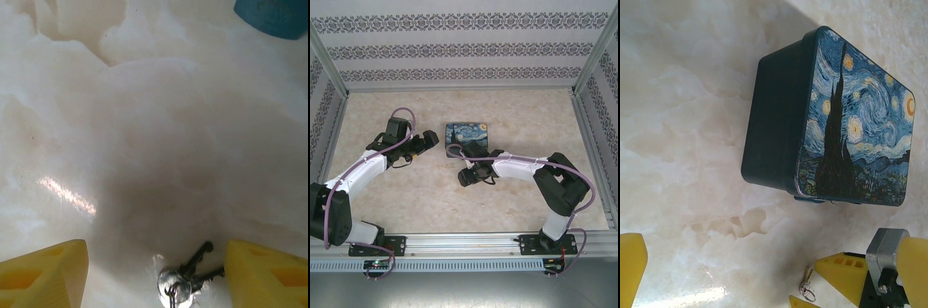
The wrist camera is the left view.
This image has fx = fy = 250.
The key at column 198, row 258 has a depth from the camera of 10.0 cm.
For a straight-on approach to the key at column 198, row 258, shift the end effector 1.7 cm to the right and 0.7 cm down.
